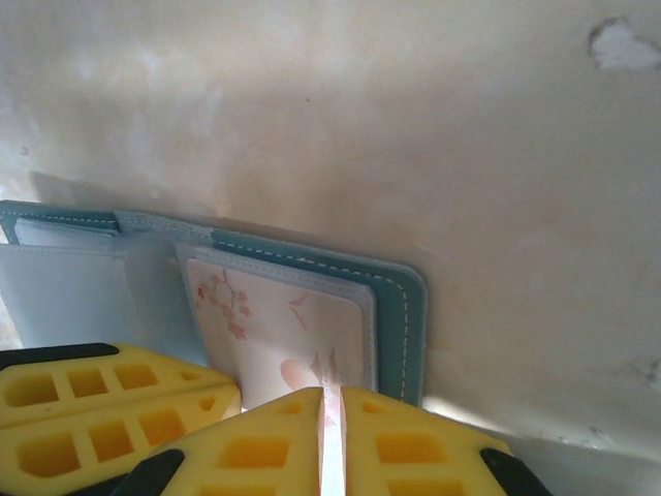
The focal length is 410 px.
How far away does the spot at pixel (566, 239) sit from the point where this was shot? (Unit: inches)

Around 2.6in

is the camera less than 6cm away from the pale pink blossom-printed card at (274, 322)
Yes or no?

No

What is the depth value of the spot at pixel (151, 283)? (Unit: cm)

Around 11.7cm

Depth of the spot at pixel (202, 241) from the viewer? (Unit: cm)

Around 10.9cm

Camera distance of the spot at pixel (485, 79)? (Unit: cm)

Around 6.3cm

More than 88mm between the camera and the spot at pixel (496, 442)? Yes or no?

No

